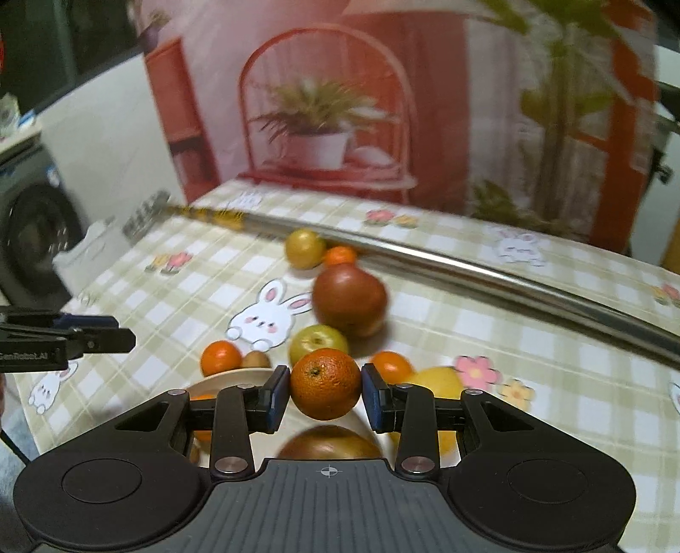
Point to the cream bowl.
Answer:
(221, 380)

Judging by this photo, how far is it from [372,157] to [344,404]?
2.004 feet

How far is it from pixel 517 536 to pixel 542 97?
24.56 inches

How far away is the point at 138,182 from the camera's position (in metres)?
1.19

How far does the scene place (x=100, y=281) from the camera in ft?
1.44

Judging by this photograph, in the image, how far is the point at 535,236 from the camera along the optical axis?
0.37 meters

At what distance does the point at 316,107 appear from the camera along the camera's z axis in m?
0.59

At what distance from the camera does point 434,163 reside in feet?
1.90

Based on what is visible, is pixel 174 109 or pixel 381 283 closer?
pixel 381 283

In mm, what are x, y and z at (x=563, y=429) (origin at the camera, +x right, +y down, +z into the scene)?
(186, 103, 181)

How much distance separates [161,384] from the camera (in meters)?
0.27

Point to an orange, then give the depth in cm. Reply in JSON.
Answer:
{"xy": [326, 383], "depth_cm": 12.7}

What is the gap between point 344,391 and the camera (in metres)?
0.13

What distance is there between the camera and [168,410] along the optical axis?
0.07m

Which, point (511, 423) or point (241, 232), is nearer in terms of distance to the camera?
point (511, 423)

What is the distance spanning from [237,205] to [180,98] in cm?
46.3

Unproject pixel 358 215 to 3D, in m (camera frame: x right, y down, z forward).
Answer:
(0.048, -0.121, 0.460)

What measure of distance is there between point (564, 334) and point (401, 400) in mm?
247

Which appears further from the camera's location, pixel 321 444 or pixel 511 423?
pixel 321 444
